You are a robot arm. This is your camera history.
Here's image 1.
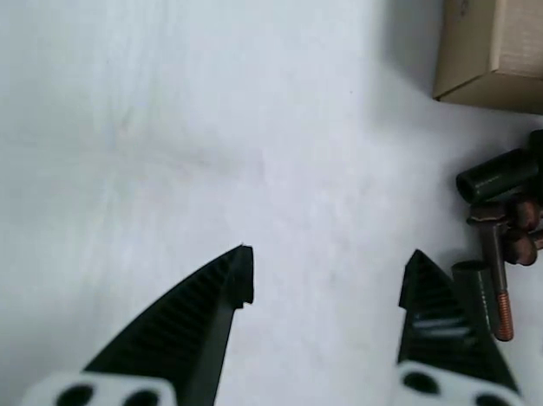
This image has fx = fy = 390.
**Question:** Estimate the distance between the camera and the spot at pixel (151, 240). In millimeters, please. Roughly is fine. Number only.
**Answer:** 206

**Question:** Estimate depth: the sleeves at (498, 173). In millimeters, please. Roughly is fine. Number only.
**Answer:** 196

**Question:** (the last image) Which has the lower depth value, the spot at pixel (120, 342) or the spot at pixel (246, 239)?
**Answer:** spot at pixel (120, 342)

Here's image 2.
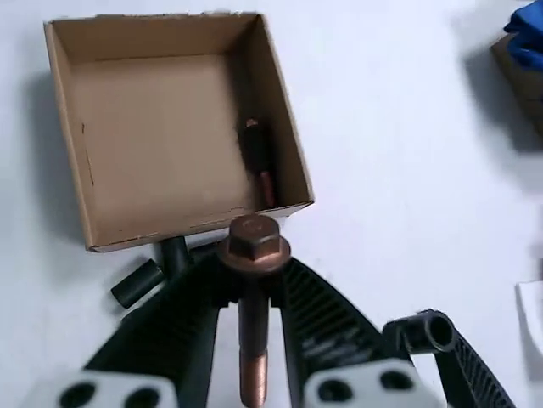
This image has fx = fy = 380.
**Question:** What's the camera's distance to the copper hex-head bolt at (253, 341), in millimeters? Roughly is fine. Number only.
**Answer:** 134

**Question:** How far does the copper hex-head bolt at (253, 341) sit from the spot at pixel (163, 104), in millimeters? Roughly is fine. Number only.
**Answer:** 222

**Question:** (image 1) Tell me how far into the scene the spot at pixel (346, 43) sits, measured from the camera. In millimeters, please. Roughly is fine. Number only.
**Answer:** 202

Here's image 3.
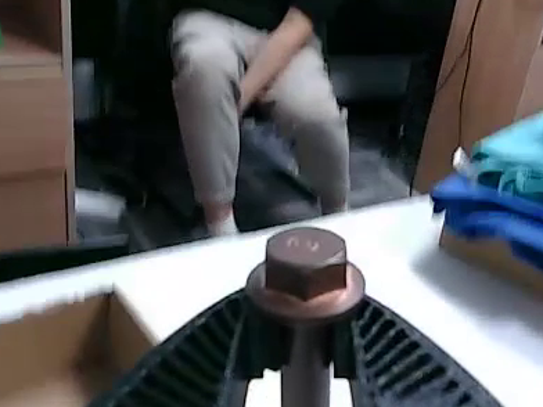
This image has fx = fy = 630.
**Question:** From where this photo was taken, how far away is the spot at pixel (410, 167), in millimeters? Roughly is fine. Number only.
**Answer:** 2043

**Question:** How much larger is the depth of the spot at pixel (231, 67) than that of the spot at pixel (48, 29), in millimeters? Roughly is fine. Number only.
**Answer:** 229

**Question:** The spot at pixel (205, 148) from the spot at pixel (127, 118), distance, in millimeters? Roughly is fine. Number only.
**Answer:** 586

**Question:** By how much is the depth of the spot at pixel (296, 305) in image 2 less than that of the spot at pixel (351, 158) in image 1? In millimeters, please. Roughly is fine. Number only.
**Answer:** 105

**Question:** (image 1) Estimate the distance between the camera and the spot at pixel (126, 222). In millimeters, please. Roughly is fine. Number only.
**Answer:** 204

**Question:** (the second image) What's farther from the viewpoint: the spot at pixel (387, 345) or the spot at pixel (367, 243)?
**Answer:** spot at pixel (367, 243)

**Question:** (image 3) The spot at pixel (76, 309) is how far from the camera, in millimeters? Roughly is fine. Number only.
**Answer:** 333

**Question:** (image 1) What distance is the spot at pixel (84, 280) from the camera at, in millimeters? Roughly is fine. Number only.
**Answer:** 206

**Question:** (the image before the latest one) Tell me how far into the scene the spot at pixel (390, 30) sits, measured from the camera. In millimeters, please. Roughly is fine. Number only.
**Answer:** 379

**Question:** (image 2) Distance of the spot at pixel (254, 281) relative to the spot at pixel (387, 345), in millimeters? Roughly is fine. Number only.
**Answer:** 44

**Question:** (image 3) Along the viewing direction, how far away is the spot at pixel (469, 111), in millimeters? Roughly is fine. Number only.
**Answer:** 1667

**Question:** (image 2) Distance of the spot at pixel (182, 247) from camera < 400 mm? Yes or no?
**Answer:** yes

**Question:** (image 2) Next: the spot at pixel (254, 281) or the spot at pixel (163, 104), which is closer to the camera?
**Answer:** spot at pixel (254, 281)

